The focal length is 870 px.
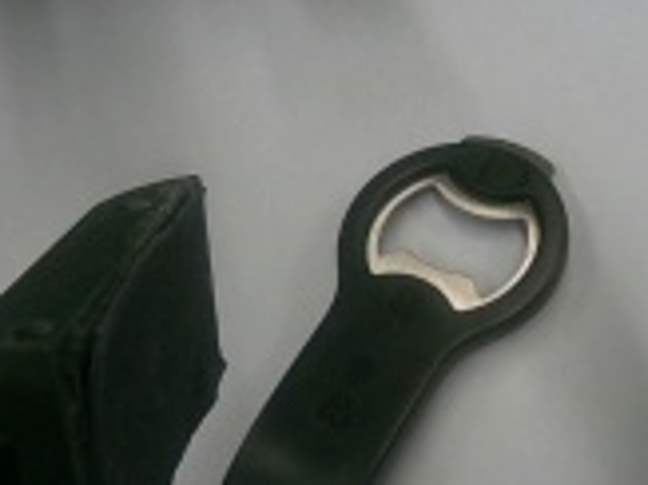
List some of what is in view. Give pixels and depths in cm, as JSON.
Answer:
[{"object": "bottle opener", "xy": [395, 351], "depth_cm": 15.9}]

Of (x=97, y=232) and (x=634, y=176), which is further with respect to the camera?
(x=634, y=176)

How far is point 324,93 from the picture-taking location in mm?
210

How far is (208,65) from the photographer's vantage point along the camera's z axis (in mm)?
227

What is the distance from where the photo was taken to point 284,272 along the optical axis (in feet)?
0.617

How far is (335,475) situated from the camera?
5.94 inches

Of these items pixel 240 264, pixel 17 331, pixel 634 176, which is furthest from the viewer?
pixel 240 264

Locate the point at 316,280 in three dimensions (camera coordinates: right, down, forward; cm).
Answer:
(-0.1, 0.8, 18.4)

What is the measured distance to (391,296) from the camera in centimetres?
16.5

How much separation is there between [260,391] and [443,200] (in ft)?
0.179

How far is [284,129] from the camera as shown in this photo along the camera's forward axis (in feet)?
0.683

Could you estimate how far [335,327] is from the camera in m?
0.165

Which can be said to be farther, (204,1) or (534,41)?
(204,1)

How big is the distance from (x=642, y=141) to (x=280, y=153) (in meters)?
0.082

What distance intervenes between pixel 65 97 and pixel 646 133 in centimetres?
14.9

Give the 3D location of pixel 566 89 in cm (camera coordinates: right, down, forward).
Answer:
(5.4, -3.4, 18.7)

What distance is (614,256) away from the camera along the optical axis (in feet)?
0.538

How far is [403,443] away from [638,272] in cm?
5.5
